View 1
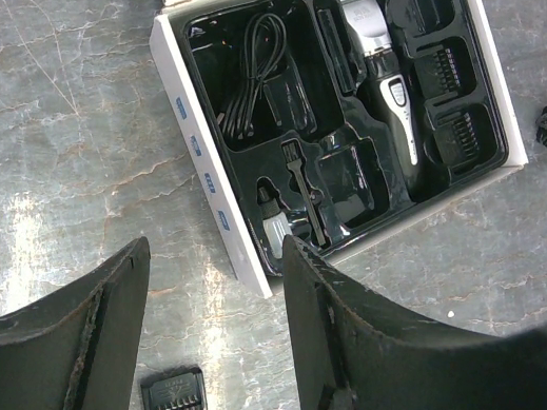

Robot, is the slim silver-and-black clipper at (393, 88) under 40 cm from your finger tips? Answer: yep
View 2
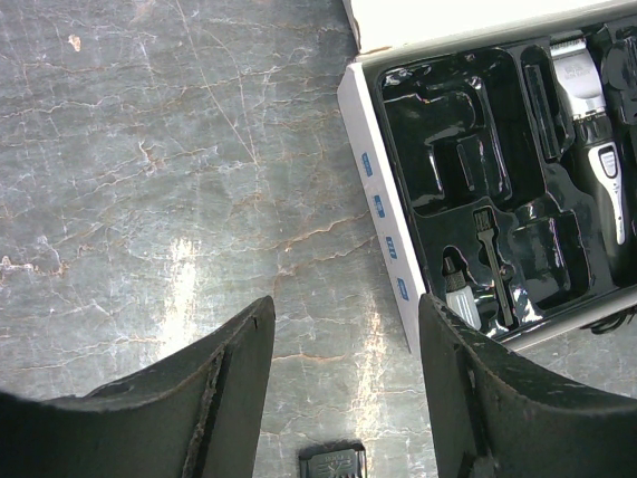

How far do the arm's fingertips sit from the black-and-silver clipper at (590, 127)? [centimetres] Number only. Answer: 26
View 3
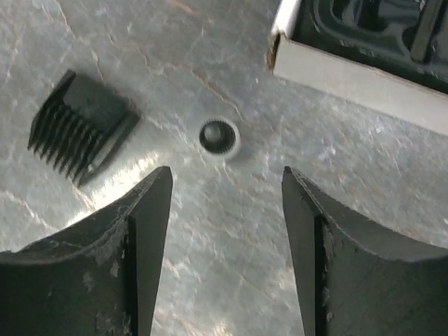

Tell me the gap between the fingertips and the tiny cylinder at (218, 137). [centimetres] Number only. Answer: 2
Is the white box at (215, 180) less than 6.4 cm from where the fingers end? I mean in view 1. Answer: nope
